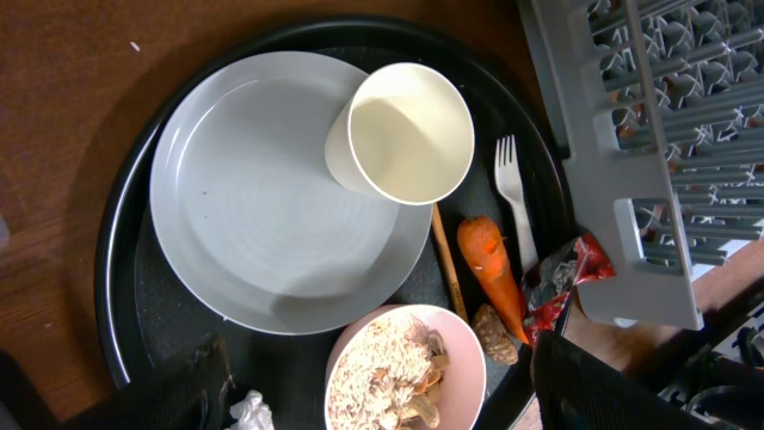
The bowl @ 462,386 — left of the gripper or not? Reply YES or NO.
NO
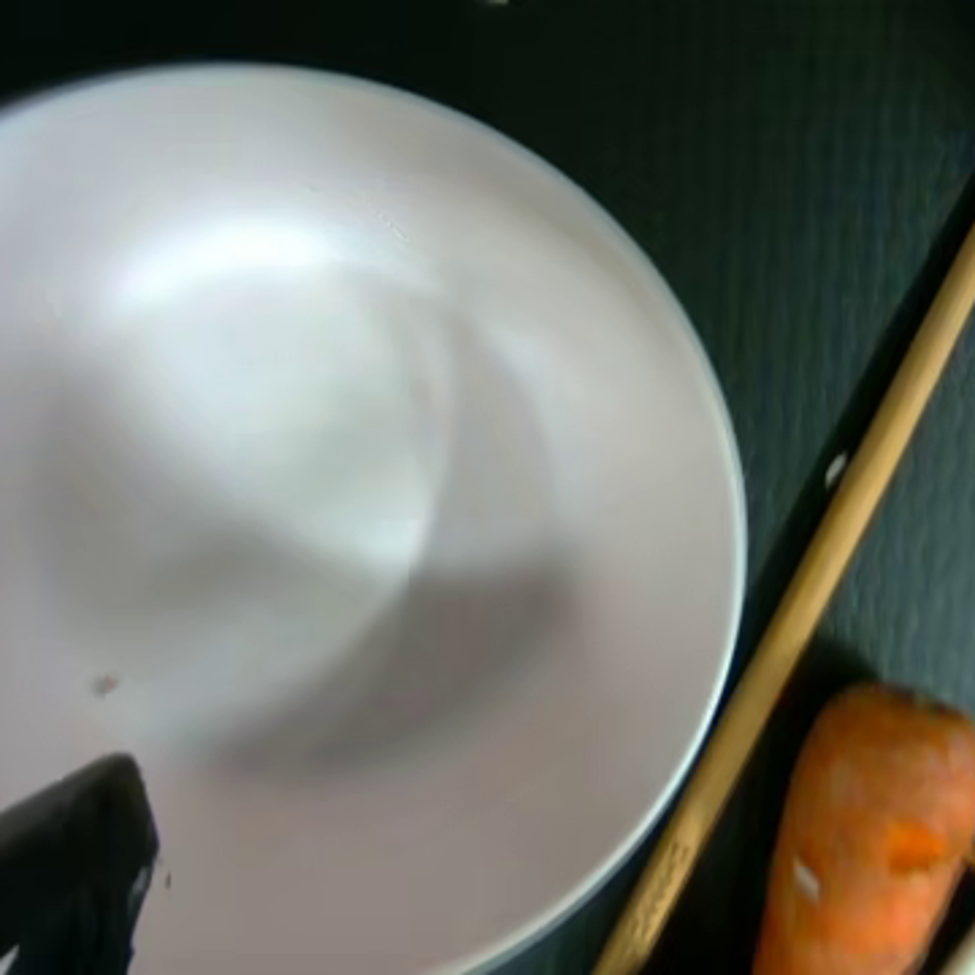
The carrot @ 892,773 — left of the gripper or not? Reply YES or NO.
NO
